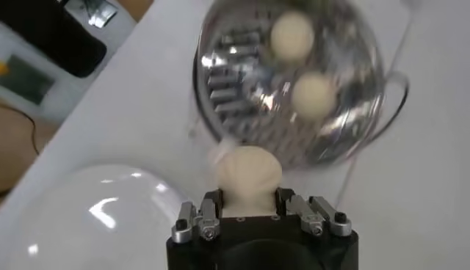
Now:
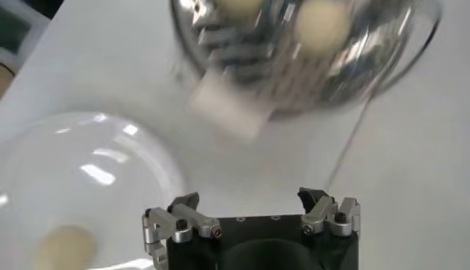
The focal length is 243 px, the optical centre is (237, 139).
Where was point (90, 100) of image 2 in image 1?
[116, 156]
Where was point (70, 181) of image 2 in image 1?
[94, 229]
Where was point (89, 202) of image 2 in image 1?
[109, 249]
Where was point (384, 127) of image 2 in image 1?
[374, 171]
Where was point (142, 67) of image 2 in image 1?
[162, 125]
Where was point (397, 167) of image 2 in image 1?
[390, 208]
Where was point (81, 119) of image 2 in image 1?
[109, 173]
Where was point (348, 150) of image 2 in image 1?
[344, 194]
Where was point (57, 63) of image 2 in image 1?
[90, 125]
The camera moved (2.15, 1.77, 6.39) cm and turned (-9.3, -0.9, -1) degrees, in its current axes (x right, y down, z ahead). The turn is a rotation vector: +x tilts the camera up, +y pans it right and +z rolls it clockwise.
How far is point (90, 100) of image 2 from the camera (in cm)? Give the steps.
In image 1: (116, 156)
Lens distortion: small
With the camera's turn undone = (116, 156) rotated by (9.3, 0.9, 1) degrees = (121, 114)
Disparity in x = 121 − 90 = 31 px
Pixels from centre = 121 − 237 = -116 px
Depth = (focal length × move right − pixels from centre × move ahead) ÷ disparity = (243 × 2.15 − (-116) × 6.39) ÷ 31 = (522.45 − (-741.24)) ÷ 31 = 1263.69 ÷ 31 = 40.8 cm
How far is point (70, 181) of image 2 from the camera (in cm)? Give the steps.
In image 1: (94, 229)
Lens distortion: small
With the camera's turn undone = (94, 229) rotated by (9.3, 0.9, 1) degrees = (104, 183)
Disparity in x = 104 − 70 = 34 px
Pixels from centre = 104 − 237 = -133 px
Depth = (focal length × move right − pixels from centre × move ahead) ÷ disparity = (243 × 2.15 − (-133) × 6.39) ÷ 34 = (522.45 − (-849.87)) ÷ 34 = 1372.32 ÷ 34 = 40.4 cm
